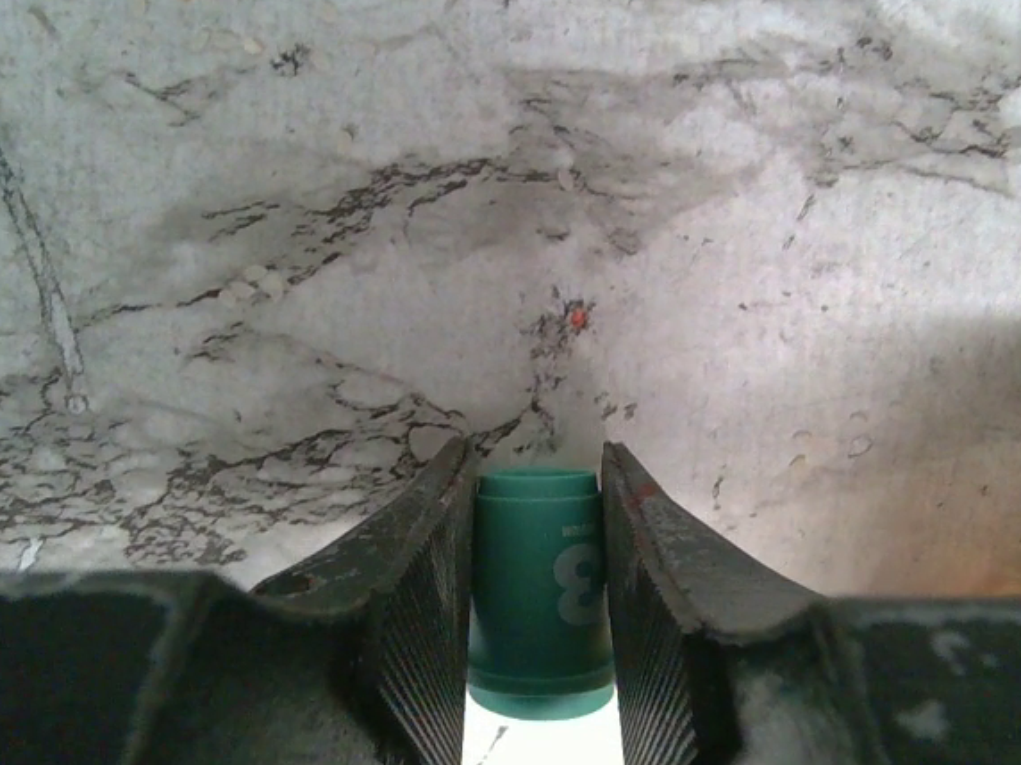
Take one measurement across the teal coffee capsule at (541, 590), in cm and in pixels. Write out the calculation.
Physical span ≈ 4.5 cm
Edges: (541, 468), (541, 719)
Span in the image = 719 − 468 = 251 px
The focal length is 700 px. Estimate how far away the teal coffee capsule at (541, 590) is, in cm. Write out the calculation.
Depth = focal length × physical span / span in the image = 700 × 4.5 / 251 = 12.5 cm
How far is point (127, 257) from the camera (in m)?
0.142
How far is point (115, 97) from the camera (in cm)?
13.8
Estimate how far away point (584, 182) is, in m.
0.149
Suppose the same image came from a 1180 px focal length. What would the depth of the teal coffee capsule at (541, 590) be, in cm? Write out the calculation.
Depth = focal length × physical span / span in the image = 1180 × 4.5 / 251 = 21.2 cm
